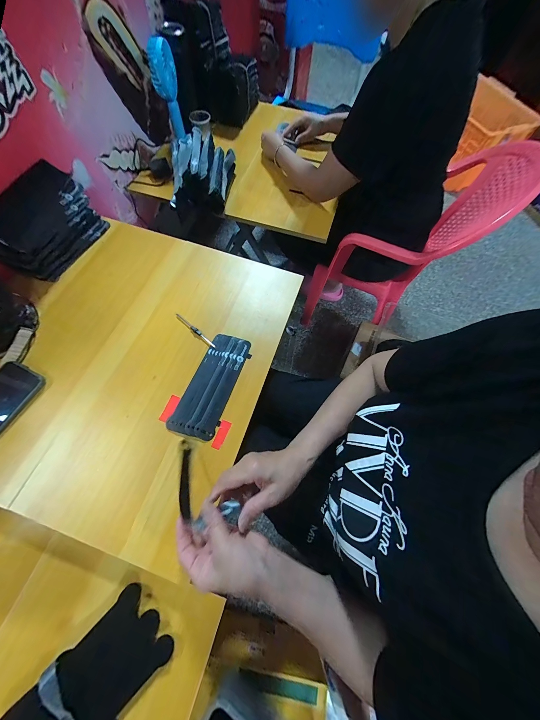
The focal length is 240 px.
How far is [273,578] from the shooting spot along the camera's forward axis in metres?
0.280

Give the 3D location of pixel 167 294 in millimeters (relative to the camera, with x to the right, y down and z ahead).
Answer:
(-228, -146, 540)

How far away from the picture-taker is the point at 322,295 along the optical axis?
120.8 centimetres

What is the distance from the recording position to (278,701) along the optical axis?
55.0 centimetres

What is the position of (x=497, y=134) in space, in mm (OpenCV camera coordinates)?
(1343, -1332, 1439)

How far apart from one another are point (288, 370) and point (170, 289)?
2.144 ft

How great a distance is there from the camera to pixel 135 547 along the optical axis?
35.5 cm

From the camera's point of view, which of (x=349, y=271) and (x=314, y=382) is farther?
(x=349, y=271)

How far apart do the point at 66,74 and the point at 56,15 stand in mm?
78

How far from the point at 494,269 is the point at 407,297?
0.633 metres

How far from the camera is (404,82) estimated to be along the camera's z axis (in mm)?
413

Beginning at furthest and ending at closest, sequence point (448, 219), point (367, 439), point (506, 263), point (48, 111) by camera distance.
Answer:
point (506, 263), point (448, 219), point (48, 111), point (367, 439)

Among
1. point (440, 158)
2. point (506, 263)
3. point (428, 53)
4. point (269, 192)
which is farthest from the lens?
point (506, 263)

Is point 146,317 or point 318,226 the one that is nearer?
point 146,317

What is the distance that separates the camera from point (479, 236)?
0.577 m

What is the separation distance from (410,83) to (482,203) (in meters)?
0.533

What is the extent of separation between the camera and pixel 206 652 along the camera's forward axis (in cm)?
35.5

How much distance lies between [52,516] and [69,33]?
90.3 centimetres

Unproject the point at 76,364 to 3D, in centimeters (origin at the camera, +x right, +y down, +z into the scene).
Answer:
(-37.1, 0.9, 46.7)

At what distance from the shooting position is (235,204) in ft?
2.261

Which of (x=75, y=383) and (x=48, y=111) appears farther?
(x=48, y=111)

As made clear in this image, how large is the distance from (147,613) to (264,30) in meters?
1.999

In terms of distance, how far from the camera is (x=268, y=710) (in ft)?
1.764
